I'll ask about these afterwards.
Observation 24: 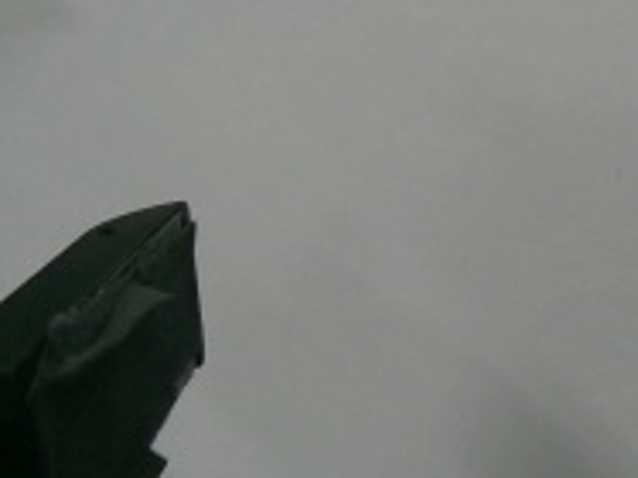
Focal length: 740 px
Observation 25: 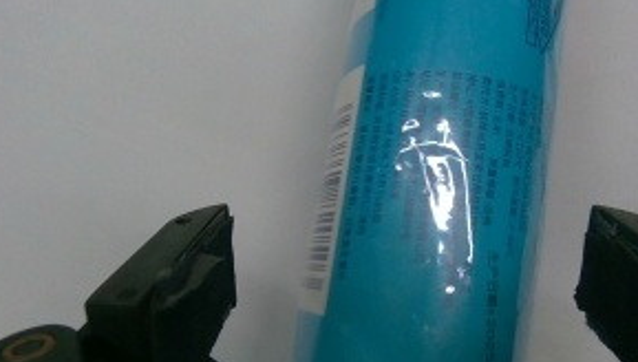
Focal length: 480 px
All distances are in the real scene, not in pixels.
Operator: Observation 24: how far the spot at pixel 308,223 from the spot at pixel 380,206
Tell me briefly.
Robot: About 18 millimetres.
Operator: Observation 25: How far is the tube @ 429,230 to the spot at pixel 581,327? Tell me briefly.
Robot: Looks like 85 millimetres.
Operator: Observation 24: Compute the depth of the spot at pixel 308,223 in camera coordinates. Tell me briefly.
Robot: I'd say 190 millimetres.
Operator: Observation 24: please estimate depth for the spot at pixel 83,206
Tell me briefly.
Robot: It's roughly 207 millimetres from the lens.
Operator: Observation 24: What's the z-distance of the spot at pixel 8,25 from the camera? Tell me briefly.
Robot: Roughly 254 millimetres from the viewpoint.
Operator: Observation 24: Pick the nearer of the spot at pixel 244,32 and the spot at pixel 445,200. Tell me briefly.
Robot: Closer: the spot at pixel 445,200
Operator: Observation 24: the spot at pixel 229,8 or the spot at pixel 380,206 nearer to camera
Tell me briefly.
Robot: The spot at pixel 380,206, it seems.
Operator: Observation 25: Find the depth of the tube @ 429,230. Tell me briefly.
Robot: Maybe 99 millimetres.
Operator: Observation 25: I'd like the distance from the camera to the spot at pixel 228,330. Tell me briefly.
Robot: It's about 159 millimetres away.
